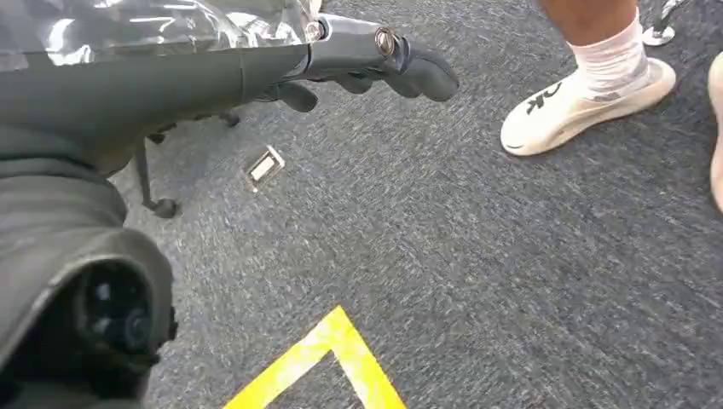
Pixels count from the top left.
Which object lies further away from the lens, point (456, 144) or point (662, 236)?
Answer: point (456, 144)
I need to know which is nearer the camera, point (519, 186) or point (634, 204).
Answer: point (634, 204)
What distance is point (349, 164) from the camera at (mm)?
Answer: 895
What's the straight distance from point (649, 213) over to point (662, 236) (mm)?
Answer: 40
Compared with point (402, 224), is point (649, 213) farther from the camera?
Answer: No
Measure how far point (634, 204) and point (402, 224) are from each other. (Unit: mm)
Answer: 391
